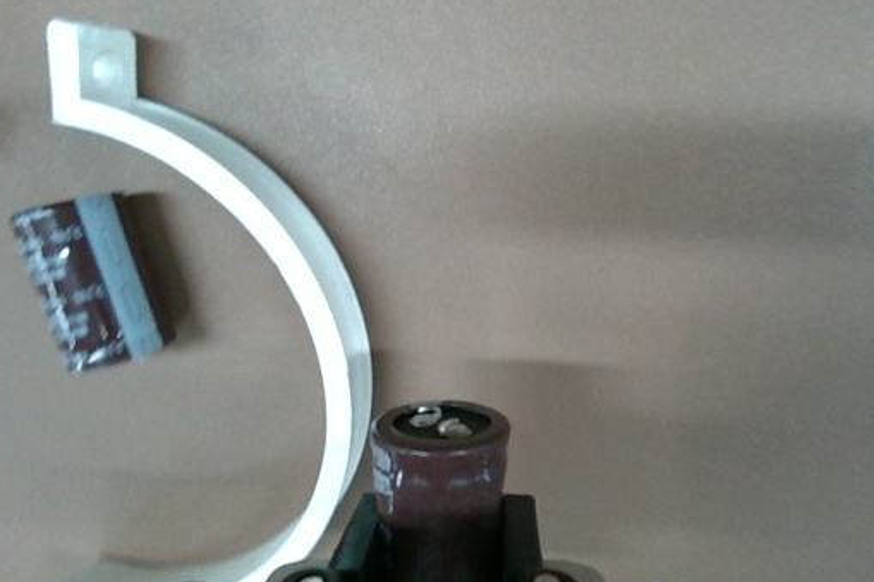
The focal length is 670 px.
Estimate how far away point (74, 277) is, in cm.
17.6
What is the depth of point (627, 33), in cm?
17.1
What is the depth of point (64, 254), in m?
0.175
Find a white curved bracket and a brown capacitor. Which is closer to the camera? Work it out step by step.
White curved bracket: at (93, 60), depth ≈ 17.0 cm
Brown capacitor: at (440, 452), depth ≈ 12.9 cm
Comparison: 12.9 < 17.0
Closer to the camera: brown capacitor
